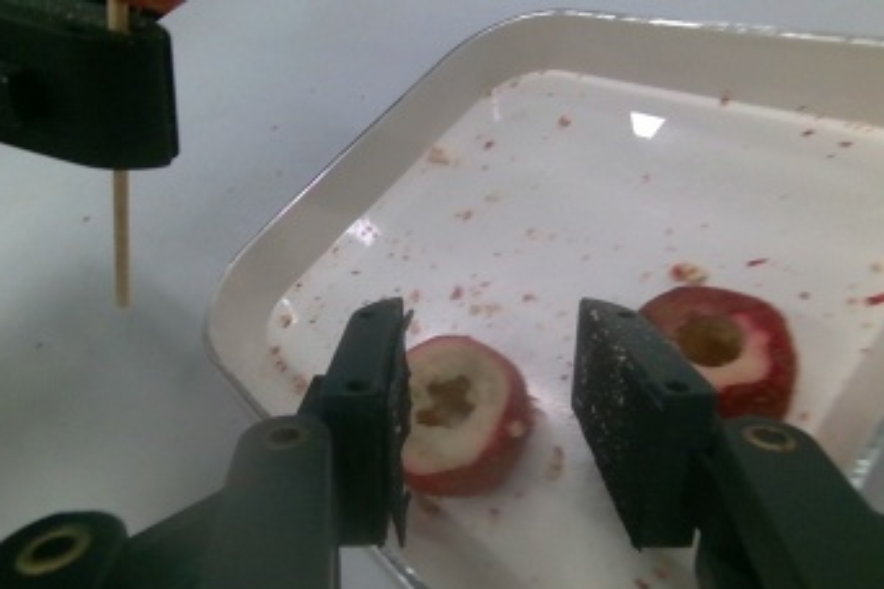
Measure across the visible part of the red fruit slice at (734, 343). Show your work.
True size ≈ 2.7 cm
Edges: (690, 288), (787, 410)
Size in pixels = √((787 - 690)² + (410 - 288)²) = 156 px
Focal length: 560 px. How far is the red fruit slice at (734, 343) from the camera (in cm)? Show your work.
Depth = focal length · true size / size in pixels = 560 · 2.7 / 156 = 9.7 cm
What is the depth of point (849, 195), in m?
0.12
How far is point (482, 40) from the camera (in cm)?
18.8
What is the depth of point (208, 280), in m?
0.20
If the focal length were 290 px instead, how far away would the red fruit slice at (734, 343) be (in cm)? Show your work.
Depth = focal length · true size / size in pixels = 290 · 2.7 / 156 = 5.0 cm
